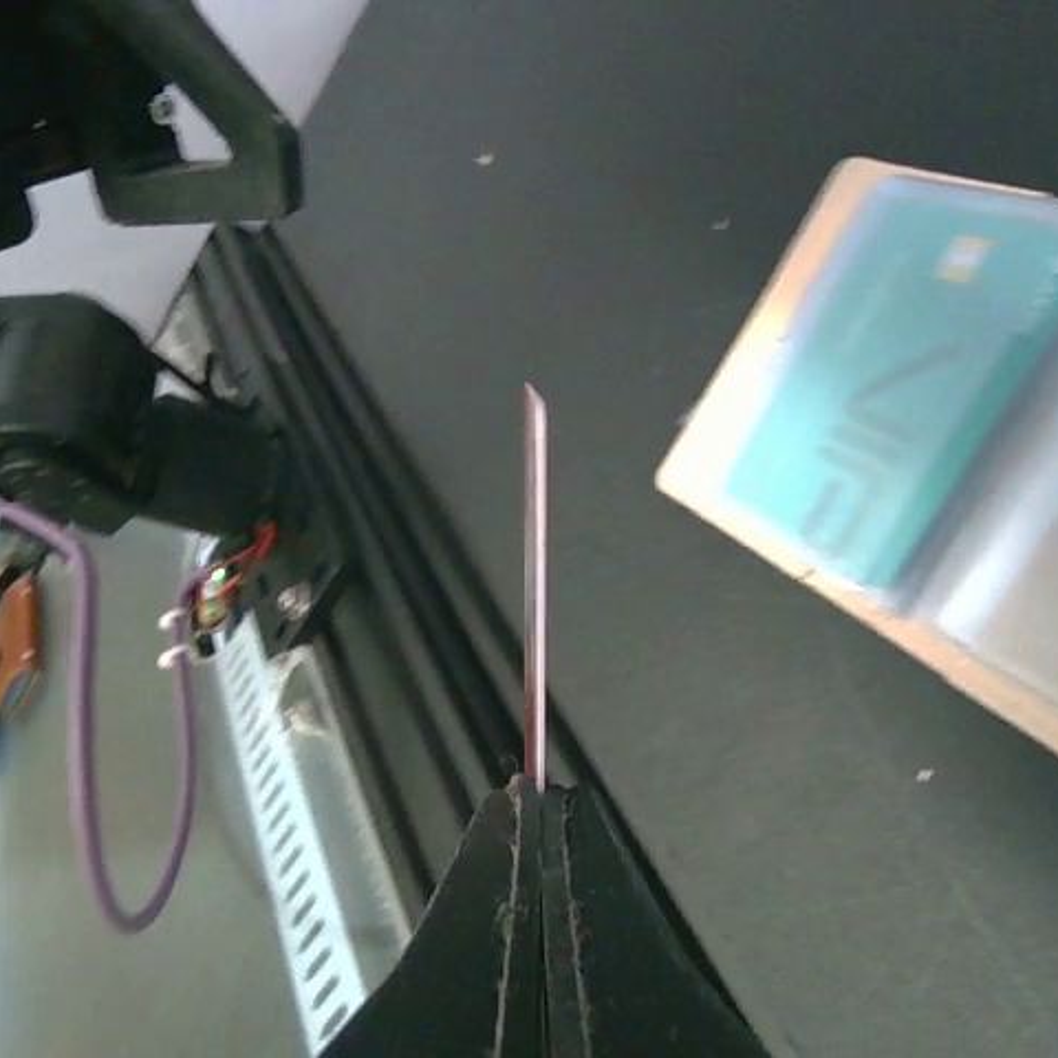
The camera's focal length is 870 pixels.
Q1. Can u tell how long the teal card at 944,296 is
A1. About 9.3 cm

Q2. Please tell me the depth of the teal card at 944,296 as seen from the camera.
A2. About 20.0 cm

